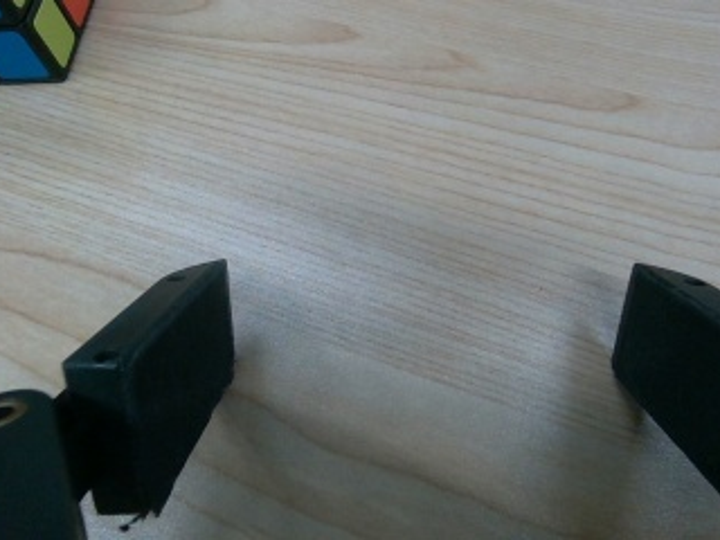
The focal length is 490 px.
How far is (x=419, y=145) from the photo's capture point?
0.128 meters

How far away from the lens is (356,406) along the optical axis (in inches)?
3.83

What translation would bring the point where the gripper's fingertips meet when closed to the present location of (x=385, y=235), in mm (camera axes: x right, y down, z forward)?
(-6, -15, 3)

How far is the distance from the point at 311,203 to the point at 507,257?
0.159ft

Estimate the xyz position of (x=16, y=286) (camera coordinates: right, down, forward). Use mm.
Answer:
(-77, 4, 112)

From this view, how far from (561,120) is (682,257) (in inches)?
1.87

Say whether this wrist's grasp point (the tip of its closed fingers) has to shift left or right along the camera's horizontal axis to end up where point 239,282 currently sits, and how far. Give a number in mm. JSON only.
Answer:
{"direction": "left", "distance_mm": 39}

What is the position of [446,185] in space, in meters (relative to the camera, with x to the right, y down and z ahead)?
(0.022, -0.021, 0.121)

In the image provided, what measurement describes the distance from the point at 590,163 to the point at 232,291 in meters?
0.094

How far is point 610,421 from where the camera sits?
0.094 meters

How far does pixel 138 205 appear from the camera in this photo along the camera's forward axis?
122 millimetres

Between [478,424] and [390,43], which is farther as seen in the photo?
[390,43]

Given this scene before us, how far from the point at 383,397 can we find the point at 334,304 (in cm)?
2.3

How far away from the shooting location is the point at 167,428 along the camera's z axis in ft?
0.211

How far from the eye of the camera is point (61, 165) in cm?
12.9

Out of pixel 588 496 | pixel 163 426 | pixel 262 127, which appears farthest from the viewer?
pixel 262 127

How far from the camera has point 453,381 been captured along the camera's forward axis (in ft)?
0.324

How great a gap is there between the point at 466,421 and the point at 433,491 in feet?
0.047

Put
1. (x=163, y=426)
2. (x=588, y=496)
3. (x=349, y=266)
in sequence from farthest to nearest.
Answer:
(x=349, y=266) > (x=588, y=496) > (x=163, y=426)

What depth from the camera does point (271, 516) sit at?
89 millimetres

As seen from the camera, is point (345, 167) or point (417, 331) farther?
point (345, 167)

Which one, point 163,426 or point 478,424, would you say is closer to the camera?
point 163,426

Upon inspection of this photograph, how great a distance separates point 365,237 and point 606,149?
2.68 inches

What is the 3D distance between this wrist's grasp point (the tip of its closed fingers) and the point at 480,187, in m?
0.033

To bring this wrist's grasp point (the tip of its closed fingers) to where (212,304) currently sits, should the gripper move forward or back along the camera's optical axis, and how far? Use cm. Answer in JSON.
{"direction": "back", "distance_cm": 3.3}

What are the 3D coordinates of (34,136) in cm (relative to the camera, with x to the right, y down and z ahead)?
(-8.7, -3.6, 13.4)

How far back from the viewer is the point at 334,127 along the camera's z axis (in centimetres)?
13.2
